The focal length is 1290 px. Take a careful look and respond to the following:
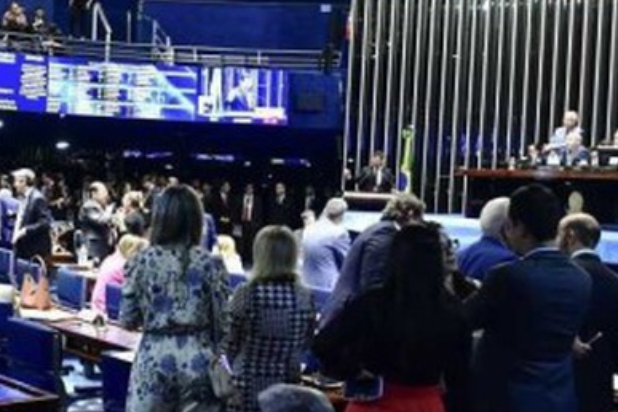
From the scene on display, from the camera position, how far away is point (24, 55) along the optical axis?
21247mm

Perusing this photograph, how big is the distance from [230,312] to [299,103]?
1949 cm

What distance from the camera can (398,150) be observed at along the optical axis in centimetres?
2463

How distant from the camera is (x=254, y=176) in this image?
27947 mm

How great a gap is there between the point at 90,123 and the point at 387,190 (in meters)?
5.96

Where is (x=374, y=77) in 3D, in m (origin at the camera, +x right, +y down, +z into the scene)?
(1.25, -2.51, 25.55)

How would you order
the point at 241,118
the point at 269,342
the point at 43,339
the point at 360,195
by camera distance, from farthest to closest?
the point at 241,118
the point at 360,195
the point at 43,339
the point at 269,342

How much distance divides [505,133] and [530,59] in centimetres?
143

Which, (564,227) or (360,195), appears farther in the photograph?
(360,195)

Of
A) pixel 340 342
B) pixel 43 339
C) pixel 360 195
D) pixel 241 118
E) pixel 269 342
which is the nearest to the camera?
pixel 340 342

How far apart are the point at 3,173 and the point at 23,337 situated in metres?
20.8

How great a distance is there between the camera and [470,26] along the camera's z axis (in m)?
23.7

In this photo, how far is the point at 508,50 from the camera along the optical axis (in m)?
22.7

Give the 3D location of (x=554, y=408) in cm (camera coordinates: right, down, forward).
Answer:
(83, 69, 456)

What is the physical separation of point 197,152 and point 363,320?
23.9 m

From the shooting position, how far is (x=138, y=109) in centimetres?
2240

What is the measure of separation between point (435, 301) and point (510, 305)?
18.7 inches

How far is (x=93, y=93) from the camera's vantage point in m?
22.0

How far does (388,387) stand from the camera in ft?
13.5

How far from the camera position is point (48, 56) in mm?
21472

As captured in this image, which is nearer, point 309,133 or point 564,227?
point 564,227

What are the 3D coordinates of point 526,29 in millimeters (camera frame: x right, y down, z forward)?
(3588, -2956, 22227)
